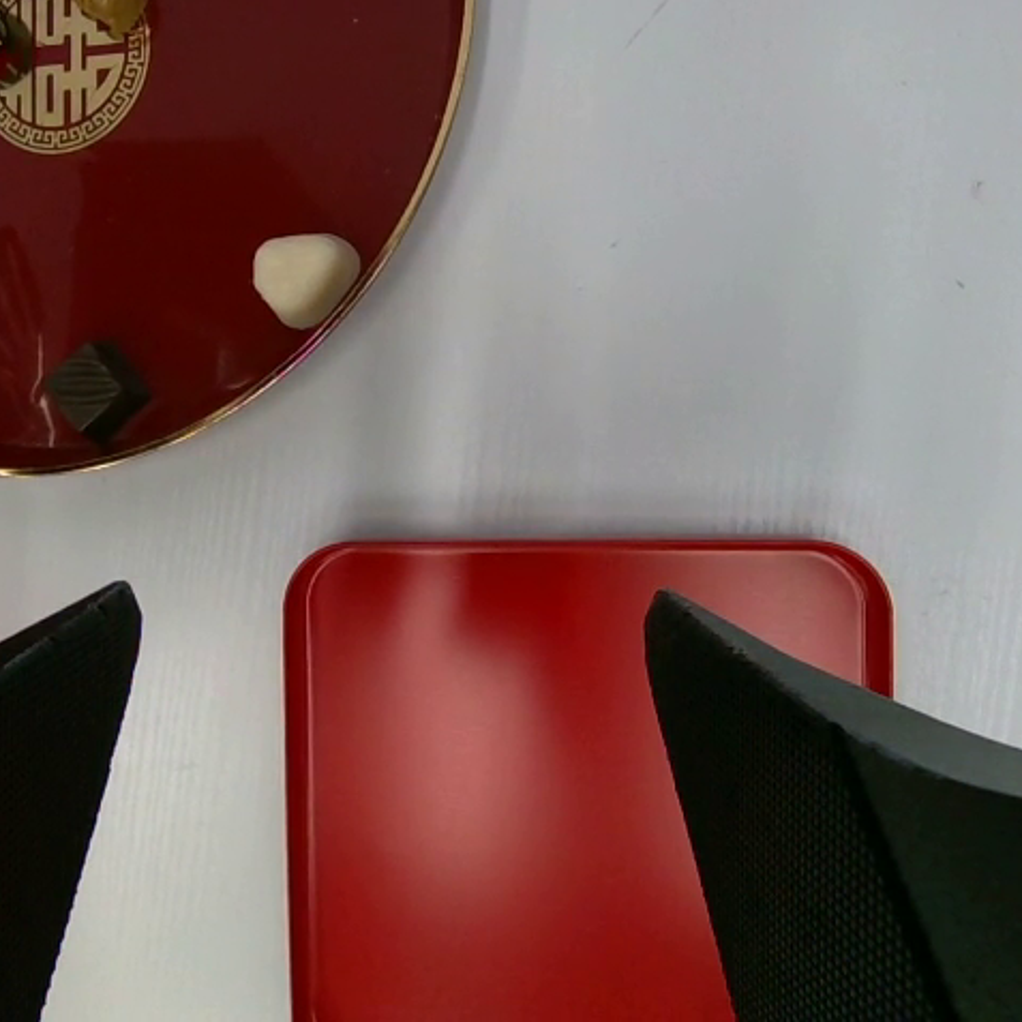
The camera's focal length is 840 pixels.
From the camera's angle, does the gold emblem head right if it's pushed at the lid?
Yes.
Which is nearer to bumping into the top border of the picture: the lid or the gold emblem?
The gold emblem.
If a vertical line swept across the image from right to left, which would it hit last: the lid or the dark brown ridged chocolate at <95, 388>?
The dark brown ridged chocolate.
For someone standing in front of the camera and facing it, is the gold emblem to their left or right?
Right.
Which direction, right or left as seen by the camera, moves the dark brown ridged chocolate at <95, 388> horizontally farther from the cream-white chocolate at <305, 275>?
Left.
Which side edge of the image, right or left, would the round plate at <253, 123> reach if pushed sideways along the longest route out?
Right.
